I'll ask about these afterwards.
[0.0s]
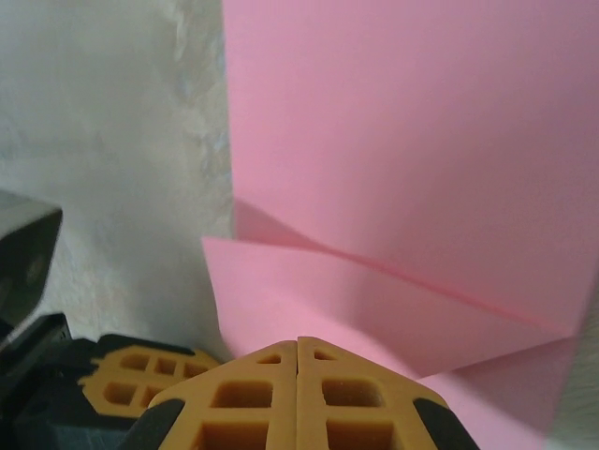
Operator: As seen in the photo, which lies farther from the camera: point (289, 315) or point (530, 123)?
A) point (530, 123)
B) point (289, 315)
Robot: B
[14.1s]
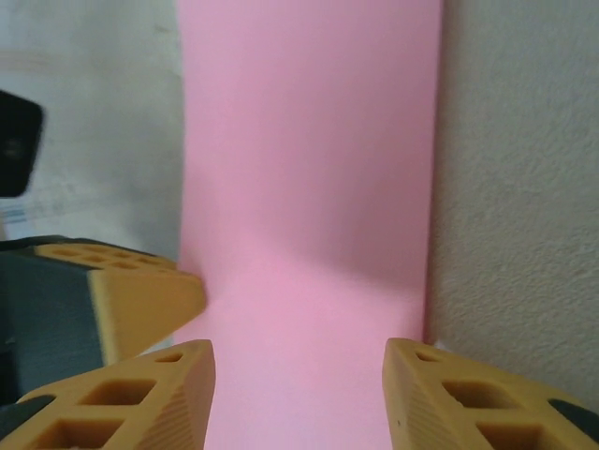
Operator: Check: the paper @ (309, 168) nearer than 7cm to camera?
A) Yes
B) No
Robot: B
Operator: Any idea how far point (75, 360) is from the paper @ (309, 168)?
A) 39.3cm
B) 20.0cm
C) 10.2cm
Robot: C
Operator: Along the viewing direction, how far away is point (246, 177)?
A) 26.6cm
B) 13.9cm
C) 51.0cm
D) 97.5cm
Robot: B
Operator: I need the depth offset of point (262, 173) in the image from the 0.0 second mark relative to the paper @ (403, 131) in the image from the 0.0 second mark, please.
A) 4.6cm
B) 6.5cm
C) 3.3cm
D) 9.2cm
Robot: C
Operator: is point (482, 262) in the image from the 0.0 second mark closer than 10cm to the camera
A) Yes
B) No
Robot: A
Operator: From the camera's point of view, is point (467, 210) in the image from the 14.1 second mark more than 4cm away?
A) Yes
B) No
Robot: A
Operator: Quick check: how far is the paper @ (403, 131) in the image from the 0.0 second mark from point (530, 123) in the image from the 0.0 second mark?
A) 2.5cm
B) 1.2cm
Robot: A
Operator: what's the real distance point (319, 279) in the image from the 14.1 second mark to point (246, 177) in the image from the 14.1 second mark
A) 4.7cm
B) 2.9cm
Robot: A
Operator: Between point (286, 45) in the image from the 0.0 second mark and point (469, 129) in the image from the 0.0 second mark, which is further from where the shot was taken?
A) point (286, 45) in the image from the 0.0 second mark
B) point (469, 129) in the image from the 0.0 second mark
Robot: A
